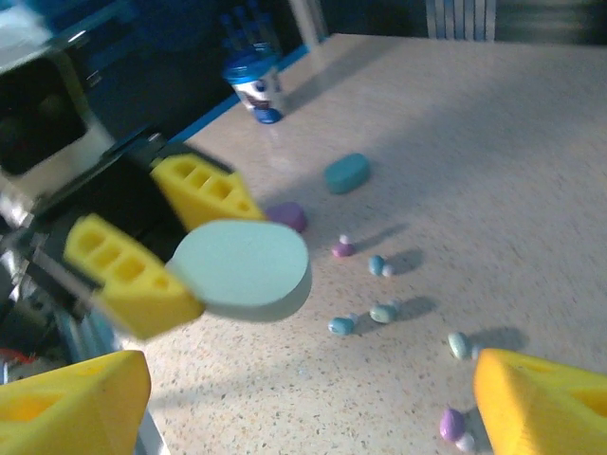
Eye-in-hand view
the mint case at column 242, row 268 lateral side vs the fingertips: left
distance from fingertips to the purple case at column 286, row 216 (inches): 13.8
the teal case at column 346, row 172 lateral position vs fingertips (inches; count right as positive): 1.9
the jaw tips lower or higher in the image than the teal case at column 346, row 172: lower
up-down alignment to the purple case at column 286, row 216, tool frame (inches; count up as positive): -4.2
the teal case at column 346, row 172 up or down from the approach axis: down
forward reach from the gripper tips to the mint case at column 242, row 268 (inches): 2.3
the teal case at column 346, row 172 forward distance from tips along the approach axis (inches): 14.7
